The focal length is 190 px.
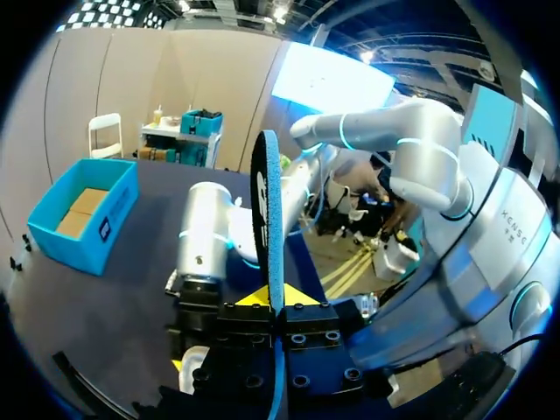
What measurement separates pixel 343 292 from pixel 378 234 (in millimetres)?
1363

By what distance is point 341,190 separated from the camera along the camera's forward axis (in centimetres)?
180.9

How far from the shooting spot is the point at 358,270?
1.806 metres

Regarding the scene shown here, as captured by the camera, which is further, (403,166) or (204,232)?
(204,232)

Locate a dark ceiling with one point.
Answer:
(394, 35)

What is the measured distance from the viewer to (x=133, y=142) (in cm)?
179.5

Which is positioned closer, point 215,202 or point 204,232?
point 204,232

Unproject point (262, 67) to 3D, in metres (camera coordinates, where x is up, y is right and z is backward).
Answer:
(1.599, -0.170, -1.549)

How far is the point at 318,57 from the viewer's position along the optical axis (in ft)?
3.933

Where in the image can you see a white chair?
(102, 133)

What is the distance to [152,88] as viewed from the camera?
1.549m

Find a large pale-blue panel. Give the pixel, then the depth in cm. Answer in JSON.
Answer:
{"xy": [336, 83], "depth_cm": 128.4}

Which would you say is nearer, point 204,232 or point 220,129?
point 204,232

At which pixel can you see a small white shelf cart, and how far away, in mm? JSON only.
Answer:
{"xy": [179, 137], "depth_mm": 1351}

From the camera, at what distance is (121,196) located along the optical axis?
1.338 ft

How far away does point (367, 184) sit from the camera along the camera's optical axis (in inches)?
69.29

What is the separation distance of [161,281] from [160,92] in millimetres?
2429

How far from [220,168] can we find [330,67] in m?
1.759

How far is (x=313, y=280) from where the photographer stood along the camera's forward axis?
0.549 m

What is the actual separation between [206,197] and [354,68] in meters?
1.662

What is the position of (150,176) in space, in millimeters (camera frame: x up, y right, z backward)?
(169, -570, -666)
